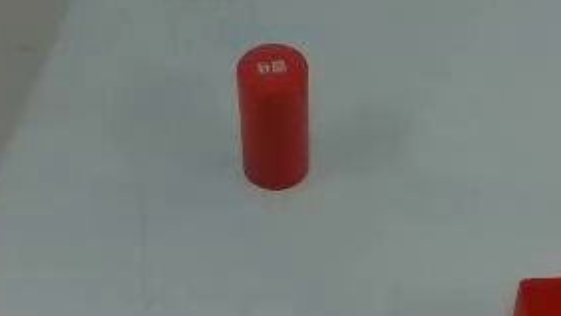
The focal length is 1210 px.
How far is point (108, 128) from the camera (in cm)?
54.1
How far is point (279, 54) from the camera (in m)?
0.474
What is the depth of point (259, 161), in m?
0.503
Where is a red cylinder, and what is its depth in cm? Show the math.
Pixel: (273, 74)
Opposite edges: (240, 118), (308, 116)
Span in the image = √((308 − 240)² + (118 − 116)²) = 68 px
True span ≈ 2.7 cm
Depth = focal length × true span ÷ span in the image = 1210 × 2.7 ÷ 68 = 48.0 cm
